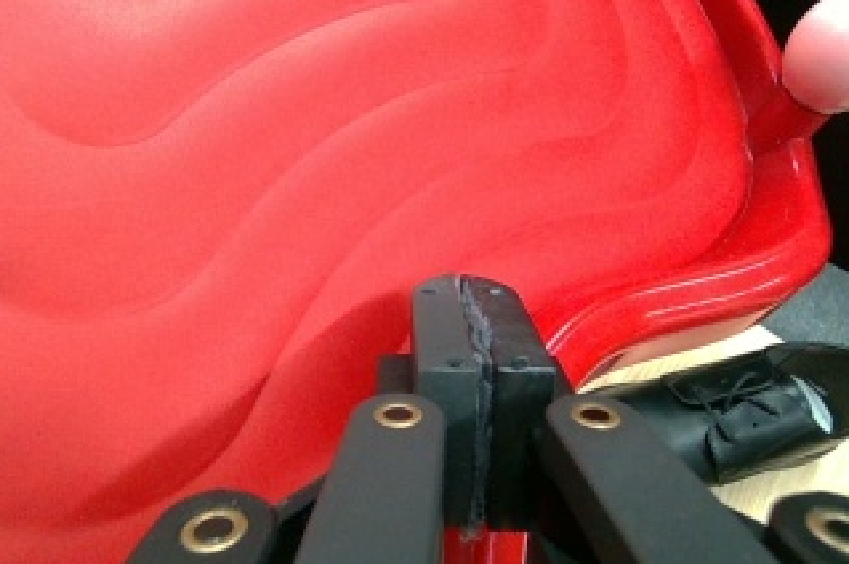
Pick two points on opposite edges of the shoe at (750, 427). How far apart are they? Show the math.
Physical size ≈ 7.8 cm
Opposite edges: (733, 358), (761, 469)
Size in the image = √((761 - 733)² + (469 - 358)²) = 114 px
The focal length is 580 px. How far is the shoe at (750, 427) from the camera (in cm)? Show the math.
Distance from the camera = focal length × physical size / size in the image = 580 × 7.8 / 114 = 39.7 cm
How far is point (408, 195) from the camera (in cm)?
11.4
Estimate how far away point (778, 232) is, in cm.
14.4
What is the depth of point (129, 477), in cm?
8.4
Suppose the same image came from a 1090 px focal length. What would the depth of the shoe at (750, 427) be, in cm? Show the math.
Distance from the camera = focal length × physical size / size in the image = 1090 × 7.8 / 114 = 74.6 cm
